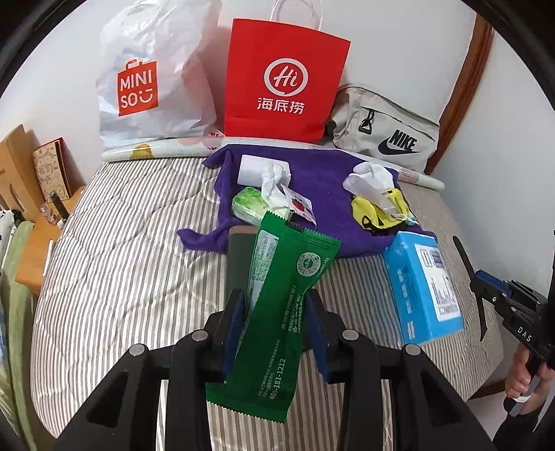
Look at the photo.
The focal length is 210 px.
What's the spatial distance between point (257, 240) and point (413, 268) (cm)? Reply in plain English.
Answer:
approx 21.8 centimeters
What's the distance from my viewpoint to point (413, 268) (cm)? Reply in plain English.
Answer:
Looks like 23.2 centimeters.
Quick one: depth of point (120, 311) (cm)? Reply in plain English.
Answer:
It's roughly 19.2 centimeters from the lens.
